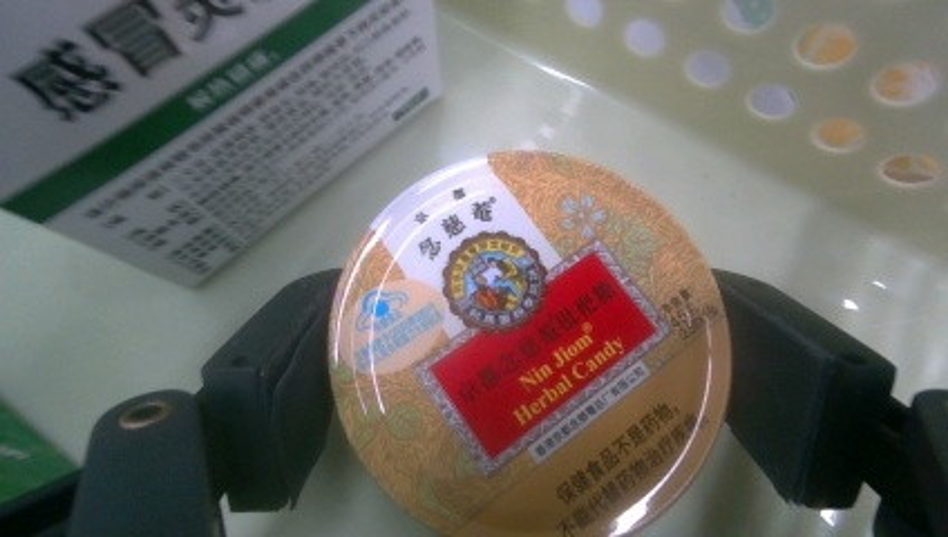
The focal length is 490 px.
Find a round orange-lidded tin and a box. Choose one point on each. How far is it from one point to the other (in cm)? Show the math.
Round orange-lidded tin: at (531, 368), depth ~ 7.1 cm
Box: at (193, 106), depth ~ 7.2 cm
Difference in the image plane ~ 6.4 cm
Depth difference = 7.2 - 7.1 = 0.1 cm
Total distance = sqrt(difference in the image plane**2 + depth difference**2) = sqrt(6.4**2 + 0.1**2) = 6.4 cm
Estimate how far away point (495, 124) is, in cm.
12.2
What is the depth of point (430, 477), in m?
0.066
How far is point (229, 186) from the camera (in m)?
0.091
